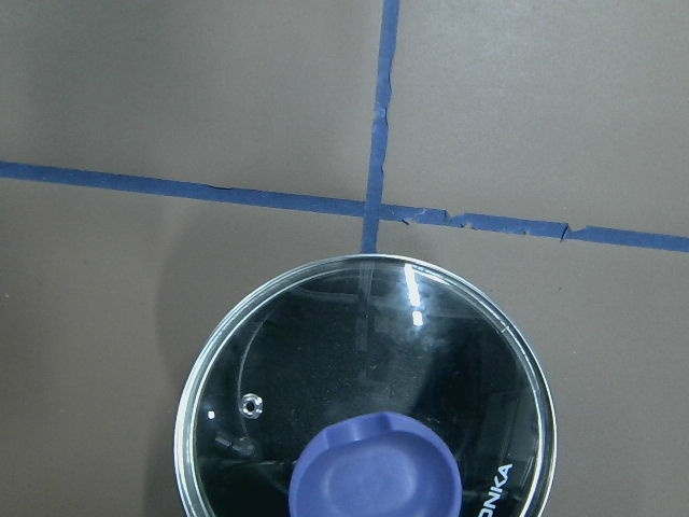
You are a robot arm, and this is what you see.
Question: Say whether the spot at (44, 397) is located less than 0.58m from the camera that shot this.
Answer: Yep.

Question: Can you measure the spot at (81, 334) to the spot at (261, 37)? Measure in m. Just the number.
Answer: 0.215

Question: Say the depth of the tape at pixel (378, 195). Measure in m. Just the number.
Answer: 0.312

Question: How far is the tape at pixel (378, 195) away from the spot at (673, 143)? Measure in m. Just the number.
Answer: 0.191

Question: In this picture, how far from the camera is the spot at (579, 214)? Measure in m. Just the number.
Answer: 0.315

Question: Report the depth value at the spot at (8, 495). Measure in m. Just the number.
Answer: 0.311

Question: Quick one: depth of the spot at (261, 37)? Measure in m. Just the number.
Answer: 0.308

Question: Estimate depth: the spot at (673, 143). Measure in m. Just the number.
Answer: 0.316

